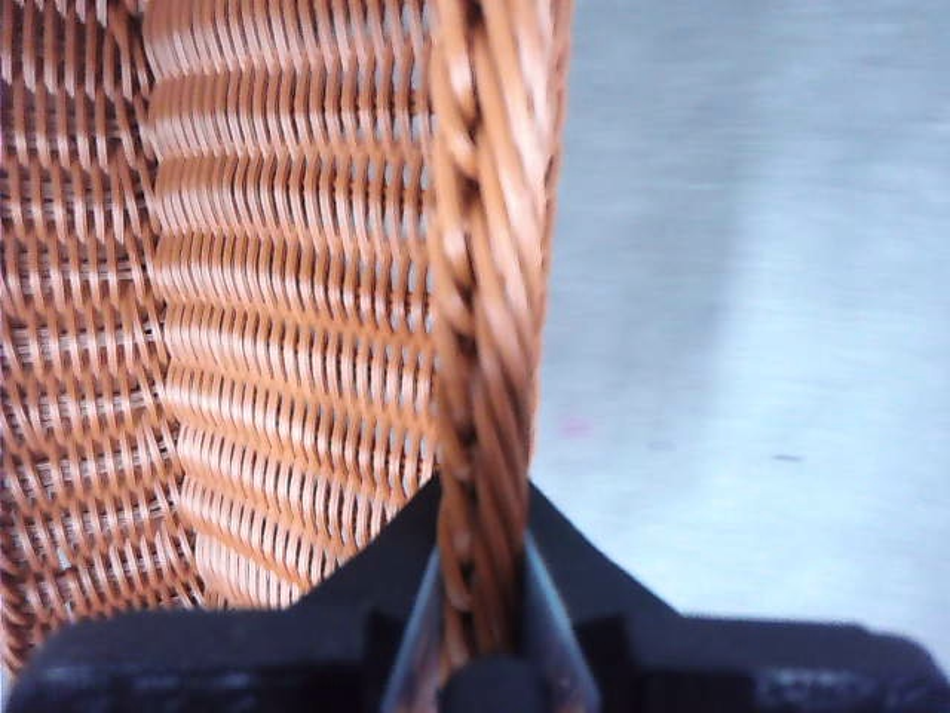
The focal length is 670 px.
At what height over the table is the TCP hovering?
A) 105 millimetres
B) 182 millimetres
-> B
